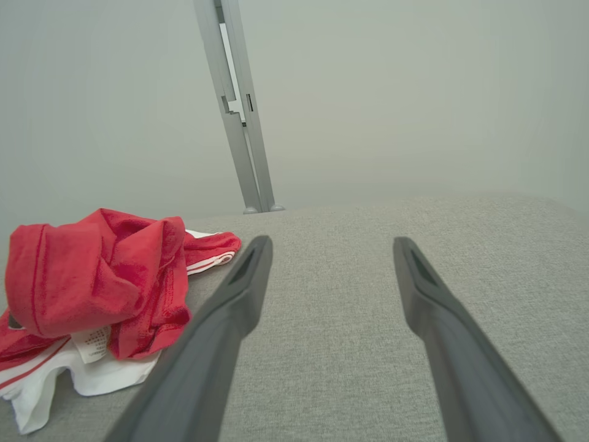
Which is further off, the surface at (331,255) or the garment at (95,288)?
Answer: the surface at (331,255)
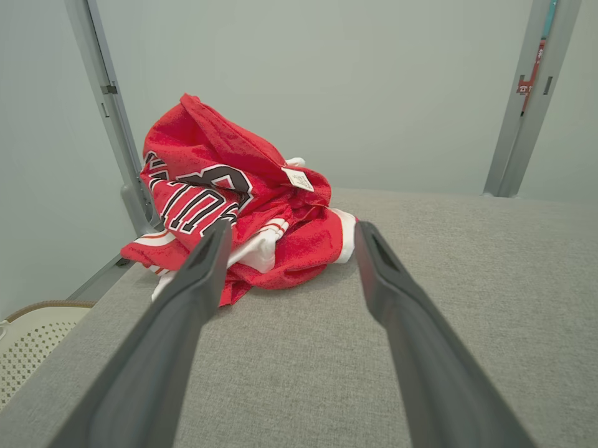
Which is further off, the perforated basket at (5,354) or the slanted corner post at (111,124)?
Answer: the slanted corner post
